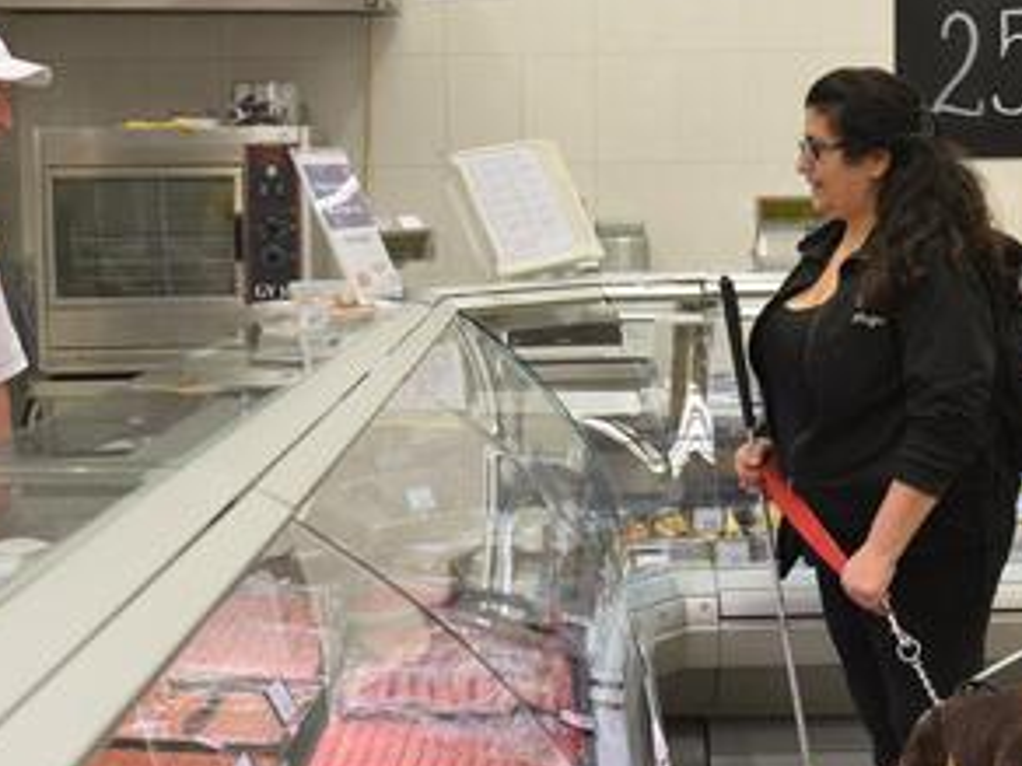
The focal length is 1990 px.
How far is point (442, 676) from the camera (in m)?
2.725
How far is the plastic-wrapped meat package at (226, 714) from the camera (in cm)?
224.0
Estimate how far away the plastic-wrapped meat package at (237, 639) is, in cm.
216.3
